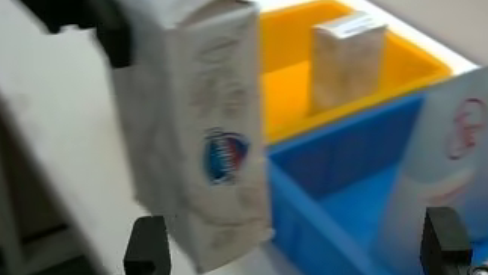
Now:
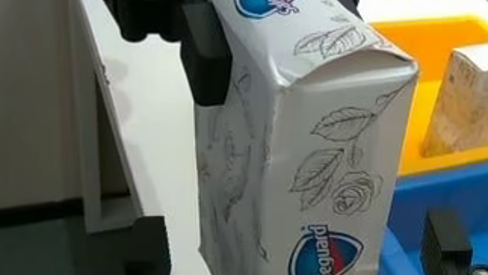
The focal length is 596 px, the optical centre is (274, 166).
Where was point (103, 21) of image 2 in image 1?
out of view
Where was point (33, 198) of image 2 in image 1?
out of view
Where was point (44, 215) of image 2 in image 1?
out of view
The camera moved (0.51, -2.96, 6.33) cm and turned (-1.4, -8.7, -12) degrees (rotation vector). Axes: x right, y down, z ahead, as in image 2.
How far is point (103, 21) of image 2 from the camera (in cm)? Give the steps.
Match in image 1: out of view, so can't triangulate
Depth ≈ 62.0 cm
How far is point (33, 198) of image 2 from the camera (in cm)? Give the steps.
Match in image 1: out of view, so can't triangulate
Depth ≈ 124.2 cm
